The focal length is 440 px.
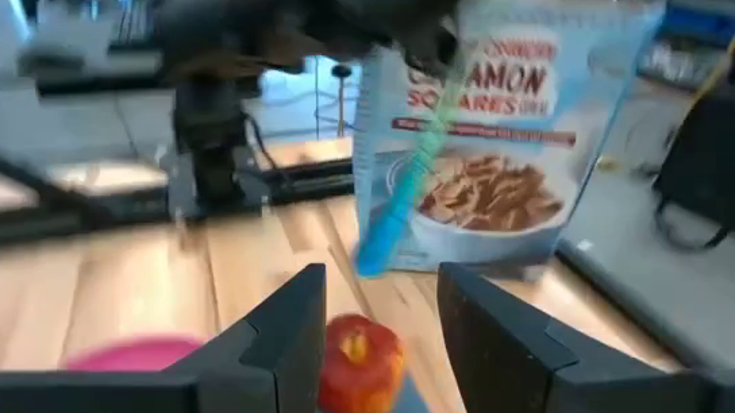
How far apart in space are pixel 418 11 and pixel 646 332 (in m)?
0.42

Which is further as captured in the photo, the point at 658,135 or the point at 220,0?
the point at 658,135

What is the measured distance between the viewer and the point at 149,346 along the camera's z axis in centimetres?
35.4

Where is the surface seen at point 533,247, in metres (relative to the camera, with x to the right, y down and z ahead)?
(0.173, 0.043, 0.470)

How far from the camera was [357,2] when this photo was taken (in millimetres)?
165

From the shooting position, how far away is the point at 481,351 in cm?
8.2

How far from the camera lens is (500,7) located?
33.6 centimetres

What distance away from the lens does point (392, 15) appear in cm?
17.0

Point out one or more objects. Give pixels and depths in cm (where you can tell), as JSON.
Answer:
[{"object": "blue-purple spoon", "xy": [423, 147]}, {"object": "apple", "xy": [358, 355], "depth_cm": 29.9}]

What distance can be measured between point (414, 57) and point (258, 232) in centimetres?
36.0

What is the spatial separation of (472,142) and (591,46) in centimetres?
11.9

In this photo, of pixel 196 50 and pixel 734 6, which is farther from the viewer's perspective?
pixel 734 6

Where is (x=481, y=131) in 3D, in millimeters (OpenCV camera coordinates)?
(102, -68, 402)

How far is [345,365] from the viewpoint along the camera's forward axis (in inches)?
11.66

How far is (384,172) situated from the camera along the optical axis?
0.44m

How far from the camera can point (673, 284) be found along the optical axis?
1772 millimetres

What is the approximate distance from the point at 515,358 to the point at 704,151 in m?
2.50

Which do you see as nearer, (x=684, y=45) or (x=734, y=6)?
(x=734, y=6)
